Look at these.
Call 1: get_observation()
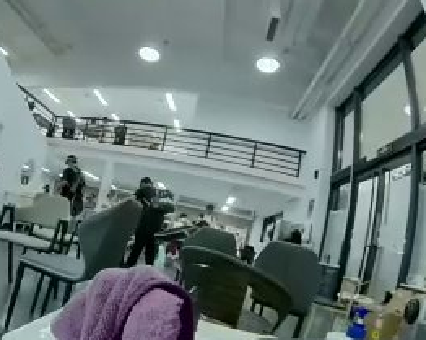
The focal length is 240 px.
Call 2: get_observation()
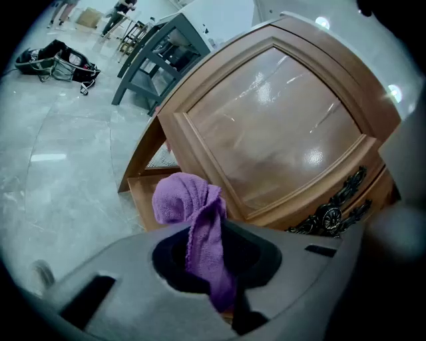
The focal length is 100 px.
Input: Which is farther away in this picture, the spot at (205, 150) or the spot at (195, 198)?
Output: the spot at (205, 150)
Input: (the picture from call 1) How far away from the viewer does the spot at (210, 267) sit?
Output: around 0.86 m
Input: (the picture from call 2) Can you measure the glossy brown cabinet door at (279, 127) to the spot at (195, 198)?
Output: around 0.12 m
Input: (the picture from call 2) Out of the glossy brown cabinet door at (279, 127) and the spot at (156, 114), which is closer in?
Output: the glossy brown cabinet door at (279, 127)
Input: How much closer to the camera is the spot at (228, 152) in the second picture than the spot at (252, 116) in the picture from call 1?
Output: 6.57 m
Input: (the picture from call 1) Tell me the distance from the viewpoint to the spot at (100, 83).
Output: around 6.43 m
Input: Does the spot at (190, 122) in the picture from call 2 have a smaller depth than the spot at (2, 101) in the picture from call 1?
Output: yes
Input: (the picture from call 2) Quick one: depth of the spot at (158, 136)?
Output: around 0.22 m
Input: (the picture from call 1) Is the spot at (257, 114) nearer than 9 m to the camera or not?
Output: yes
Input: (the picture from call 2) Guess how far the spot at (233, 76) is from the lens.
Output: around 0.11 m
